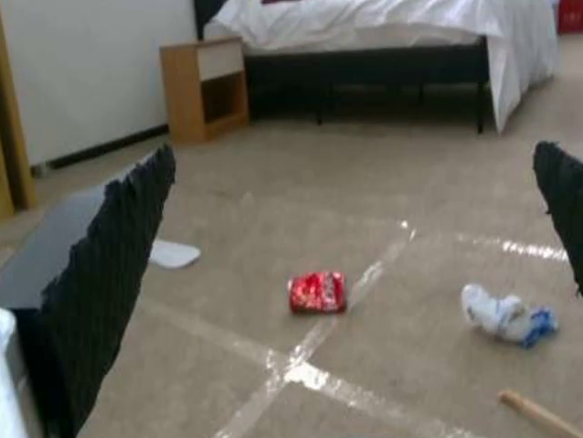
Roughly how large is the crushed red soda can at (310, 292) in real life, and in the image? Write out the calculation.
Physical size ≈ 12.8 cm
Edges: (289, 292), (344, 292)
Size in the image = 344 - 289 = 55 px
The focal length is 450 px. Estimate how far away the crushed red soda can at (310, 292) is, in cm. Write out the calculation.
Depth = focal length · physical size / size in the image = 450 · 12.8 / 55 = 104.7 cm
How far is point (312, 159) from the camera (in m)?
2.096
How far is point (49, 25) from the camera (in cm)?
238.4
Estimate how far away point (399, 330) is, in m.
0.925
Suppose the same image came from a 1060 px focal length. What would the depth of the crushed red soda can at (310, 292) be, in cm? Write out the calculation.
Depth = focal length · physical size / size in the image = 1060 · 12.8 / 55 = 246.7 cm
